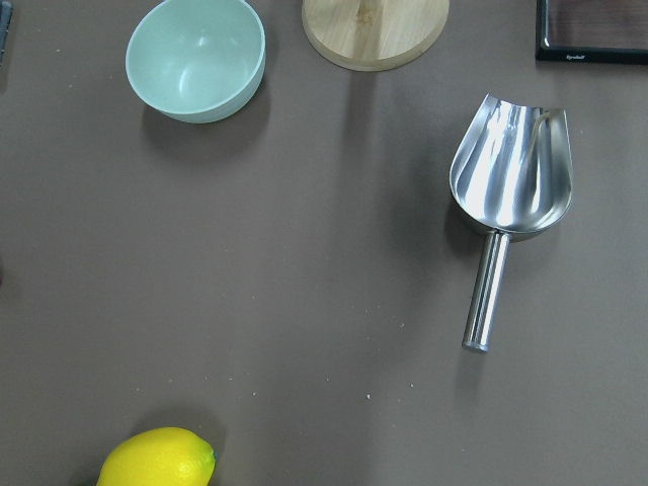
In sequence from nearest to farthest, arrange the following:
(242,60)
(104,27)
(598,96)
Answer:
(598,96) < (242,60) < (104,27)

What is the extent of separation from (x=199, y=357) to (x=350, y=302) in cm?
14.3

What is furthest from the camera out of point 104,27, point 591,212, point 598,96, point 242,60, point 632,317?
point 104,27

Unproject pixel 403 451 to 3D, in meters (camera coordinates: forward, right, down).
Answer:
(0.377, 0.063, 0.169)

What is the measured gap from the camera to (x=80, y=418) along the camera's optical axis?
1.365ft

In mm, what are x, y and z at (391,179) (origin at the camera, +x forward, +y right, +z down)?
(438, 62, -58)

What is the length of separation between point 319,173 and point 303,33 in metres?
0.160

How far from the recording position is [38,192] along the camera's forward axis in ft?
1.577

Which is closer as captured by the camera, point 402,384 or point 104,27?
point 402,384

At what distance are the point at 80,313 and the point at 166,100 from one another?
8.73 inches

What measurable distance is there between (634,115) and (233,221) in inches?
15.02

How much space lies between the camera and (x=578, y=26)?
1.443 feet

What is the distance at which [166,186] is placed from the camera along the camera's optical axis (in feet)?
1.525

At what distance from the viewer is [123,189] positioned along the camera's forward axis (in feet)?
1.541

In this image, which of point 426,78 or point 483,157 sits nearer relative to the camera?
point 483,157

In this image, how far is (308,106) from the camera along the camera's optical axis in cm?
46.8

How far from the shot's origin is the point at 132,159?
1.566 ft

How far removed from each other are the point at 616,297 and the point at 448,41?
0.285 metres

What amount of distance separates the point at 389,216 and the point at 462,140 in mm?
101

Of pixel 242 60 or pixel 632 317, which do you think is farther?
pixel 242 60

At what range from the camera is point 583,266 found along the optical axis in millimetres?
396

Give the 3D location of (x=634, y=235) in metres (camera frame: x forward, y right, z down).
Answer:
(0.398, 0.263, -0.005)

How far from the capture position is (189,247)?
44.5 cm
